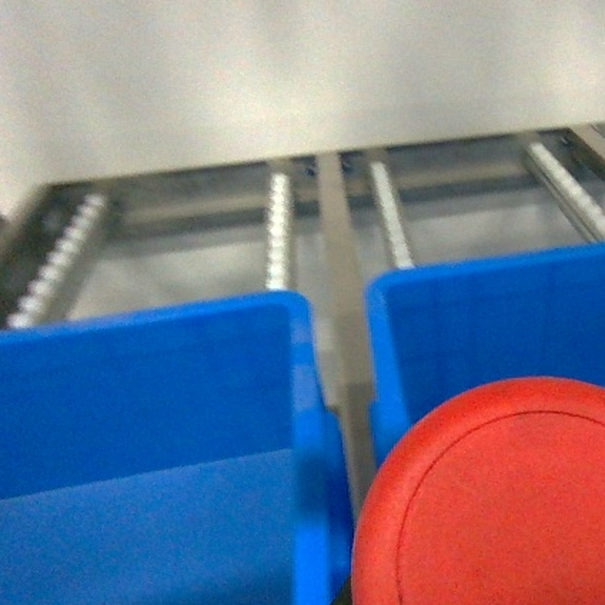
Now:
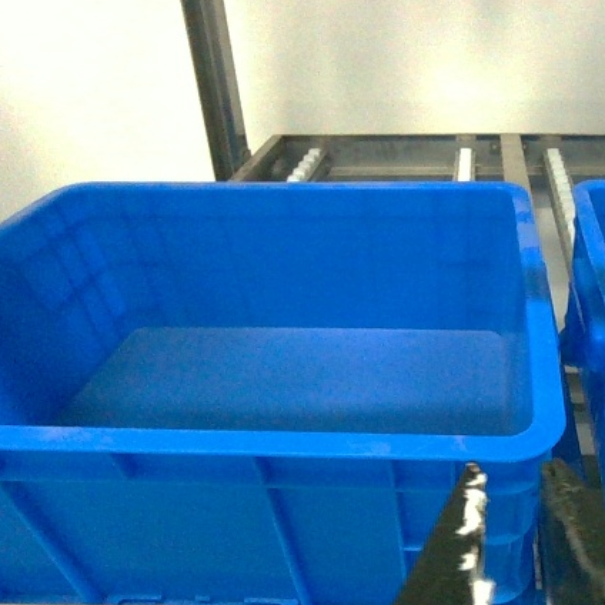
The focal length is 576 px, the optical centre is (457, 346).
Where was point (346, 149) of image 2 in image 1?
[136, 191]
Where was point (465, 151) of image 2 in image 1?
[279, 179]
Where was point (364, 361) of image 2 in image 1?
[154, 521]
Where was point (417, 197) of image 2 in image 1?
[171, 327]
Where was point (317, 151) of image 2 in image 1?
[98, 200]
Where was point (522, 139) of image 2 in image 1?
[343, 157]
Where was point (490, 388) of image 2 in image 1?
hidden
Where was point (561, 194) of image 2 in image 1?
[389, 225]
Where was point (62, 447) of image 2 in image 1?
out of view
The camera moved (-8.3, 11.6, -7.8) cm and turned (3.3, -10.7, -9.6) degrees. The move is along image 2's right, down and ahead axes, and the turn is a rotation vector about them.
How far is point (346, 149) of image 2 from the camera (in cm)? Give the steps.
Match in image 1: (136, 191)
Lens distortion: small
Without the rotation = (136, 191) rotated by (-3.3, 10.7, 9.6) degrees = (292, 198)
Disparity in x = 292 - 346 = -54 px
Pixels from centre = 292 - 457 = -165 px
Depth = (focal length × move right - pixels from centre × move ahead) / disparity = (576 × (-8.3) - (-165) × (-7.8)) / (-54) = (-4780.8 - 1287) / (-54) = -6067.8 / (-54) = 112.4 cm
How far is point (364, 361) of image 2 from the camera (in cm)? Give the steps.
Match in image 1: (154, 521)
Lens distortion: small
Without the rotation = (154, 521) rotated by (-3.3, 10.7, 9.6) degrees = (251, 501)
Disparity in y = 501 - 361 = 140 px
Pixels from centre = 501 - 346 = 155 px
Depth = (focal length × move down - pixels from centre × move ahead) / disparity = (576 × 11.6 - 155 × (-7.8)) / 140 = (6681.6 - (-1209)) / 140 = 7890.6 / 140 = 56.4 cm
